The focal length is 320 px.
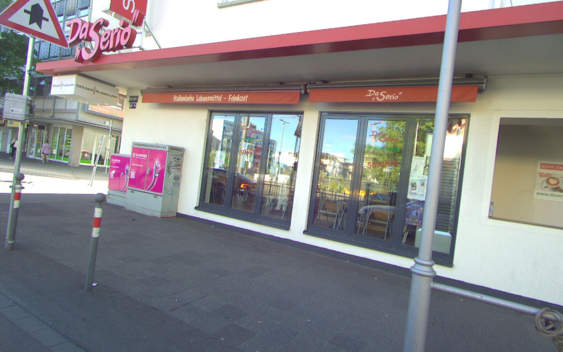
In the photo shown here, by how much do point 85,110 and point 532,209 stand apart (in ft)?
90.5

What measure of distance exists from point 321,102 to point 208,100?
284 cm

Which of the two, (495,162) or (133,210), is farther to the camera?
(133,210)

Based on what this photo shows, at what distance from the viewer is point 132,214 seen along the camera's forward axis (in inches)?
321

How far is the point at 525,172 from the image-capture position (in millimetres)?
6300

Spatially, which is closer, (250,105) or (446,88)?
(446,88)

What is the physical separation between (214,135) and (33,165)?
65.5 ft

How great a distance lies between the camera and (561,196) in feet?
19.6

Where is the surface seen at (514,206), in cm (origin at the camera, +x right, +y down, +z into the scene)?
(469, 58, 635)

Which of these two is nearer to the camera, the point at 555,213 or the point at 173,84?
the point at 555,213

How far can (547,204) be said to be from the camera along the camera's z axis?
6.07 metres

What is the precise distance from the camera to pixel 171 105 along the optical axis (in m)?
8.64

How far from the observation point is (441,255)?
17.0 ft

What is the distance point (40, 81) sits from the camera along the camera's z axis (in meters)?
28.7

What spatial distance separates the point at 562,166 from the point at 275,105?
18.6 ft

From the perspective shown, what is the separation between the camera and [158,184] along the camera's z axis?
7944 mm

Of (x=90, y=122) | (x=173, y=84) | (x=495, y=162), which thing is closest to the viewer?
(x=495, y=162)

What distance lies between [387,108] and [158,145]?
20.0 ft

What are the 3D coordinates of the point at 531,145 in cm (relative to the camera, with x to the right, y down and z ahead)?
(496, -58, 627)

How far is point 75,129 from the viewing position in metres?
24.7

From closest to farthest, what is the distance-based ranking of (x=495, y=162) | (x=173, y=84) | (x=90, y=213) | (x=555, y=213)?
(x=495, y=162), (x=555, y=213), (x=90, y=213), (x=173, y=84)

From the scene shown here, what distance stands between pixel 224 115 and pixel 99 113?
72.9 feet

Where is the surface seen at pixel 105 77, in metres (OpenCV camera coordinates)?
(-4.68, -2.51, 8.65)
